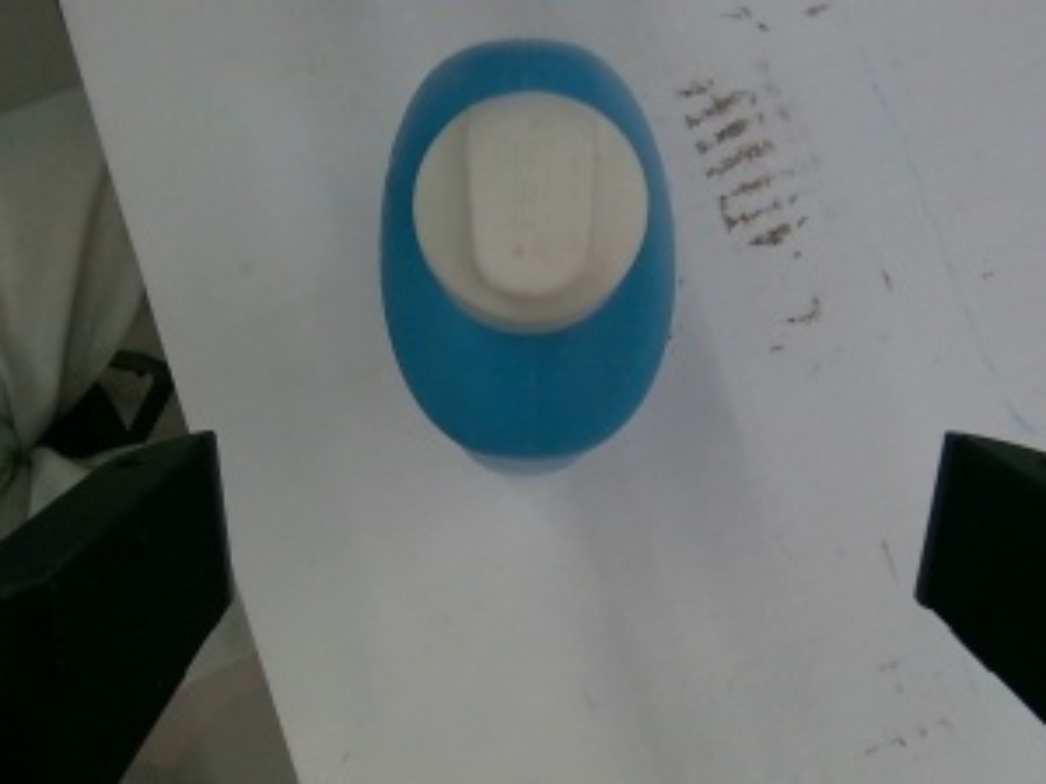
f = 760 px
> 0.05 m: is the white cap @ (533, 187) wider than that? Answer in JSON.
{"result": false}
